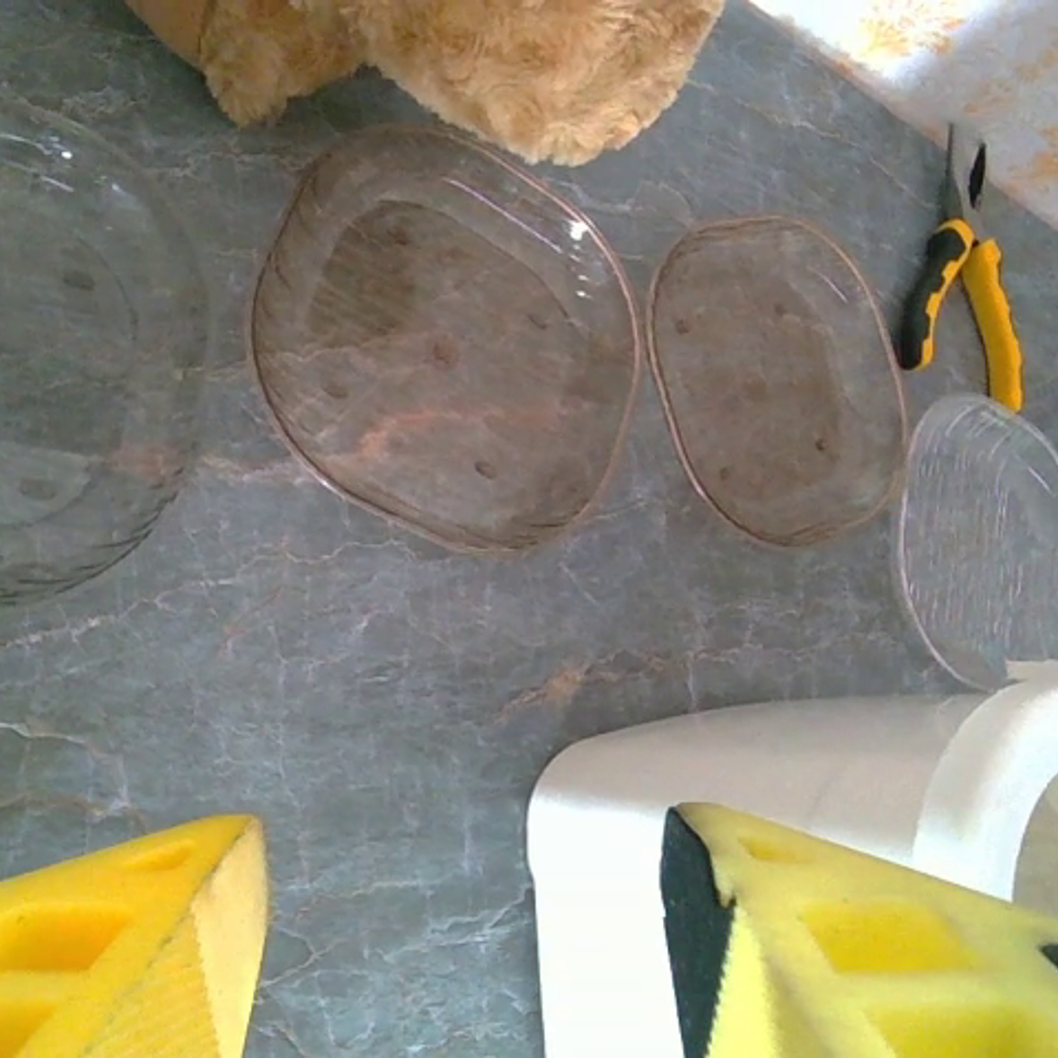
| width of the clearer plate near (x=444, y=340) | 15.0 cm. |
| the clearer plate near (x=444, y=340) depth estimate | 31.8 cm. |
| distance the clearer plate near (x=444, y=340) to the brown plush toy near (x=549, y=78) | 11.1 cm. |
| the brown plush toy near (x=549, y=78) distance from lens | 22.0 cm. |
